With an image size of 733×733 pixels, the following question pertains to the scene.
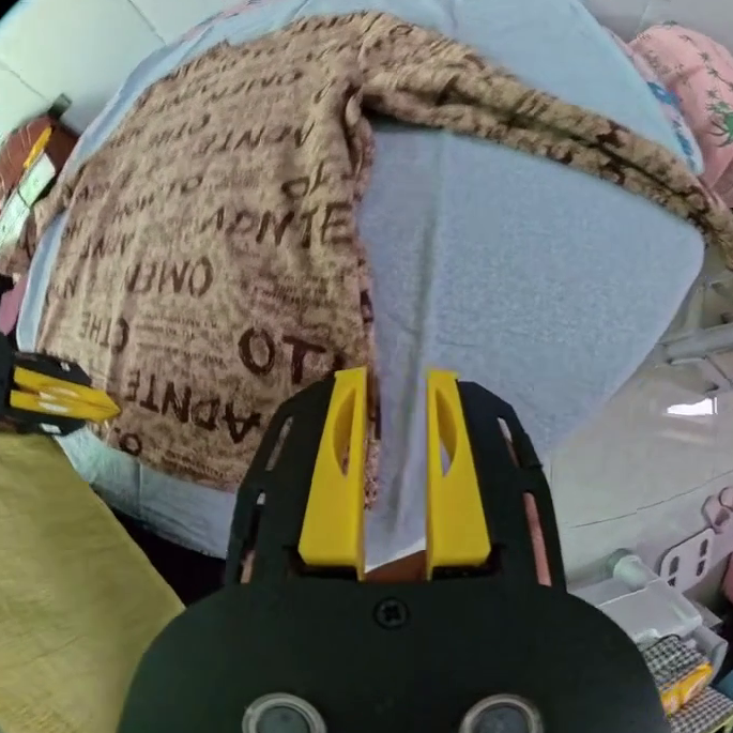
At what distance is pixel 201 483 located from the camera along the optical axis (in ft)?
0.77

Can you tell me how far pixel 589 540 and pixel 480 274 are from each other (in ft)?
4.18

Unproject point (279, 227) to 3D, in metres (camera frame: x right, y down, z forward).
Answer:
(-0.077, -0.120, 0.238)

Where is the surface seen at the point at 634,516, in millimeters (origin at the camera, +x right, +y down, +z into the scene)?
(1082, 608, 793)

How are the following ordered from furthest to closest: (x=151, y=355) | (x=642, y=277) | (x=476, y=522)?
(x=151, y=355) > (x=642, y=277) > (x=476, y=522)

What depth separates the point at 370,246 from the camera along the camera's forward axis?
22.4cm

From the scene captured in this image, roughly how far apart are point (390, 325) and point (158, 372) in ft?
0.74

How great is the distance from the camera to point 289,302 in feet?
0.75

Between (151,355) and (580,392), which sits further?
(151,355)

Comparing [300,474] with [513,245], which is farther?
[513,245]

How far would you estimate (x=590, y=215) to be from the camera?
7.46 inches

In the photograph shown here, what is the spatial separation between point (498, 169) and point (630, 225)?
5.18 inches

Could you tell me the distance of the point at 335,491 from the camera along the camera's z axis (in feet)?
0.23

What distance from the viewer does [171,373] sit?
0.817 feet

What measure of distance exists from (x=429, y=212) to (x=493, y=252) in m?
0.06

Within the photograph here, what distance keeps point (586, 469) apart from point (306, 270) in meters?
1.18

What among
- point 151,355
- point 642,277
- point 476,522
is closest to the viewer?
point 476,522

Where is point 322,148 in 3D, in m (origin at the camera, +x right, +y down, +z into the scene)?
(-0.043, -0.190, 0.220)

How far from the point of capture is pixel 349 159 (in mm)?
218

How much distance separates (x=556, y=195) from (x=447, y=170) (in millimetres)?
97

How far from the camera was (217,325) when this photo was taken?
0.24 m

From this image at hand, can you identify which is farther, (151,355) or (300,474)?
(151,355)

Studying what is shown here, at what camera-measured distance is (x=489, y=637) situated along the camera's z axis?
35mm
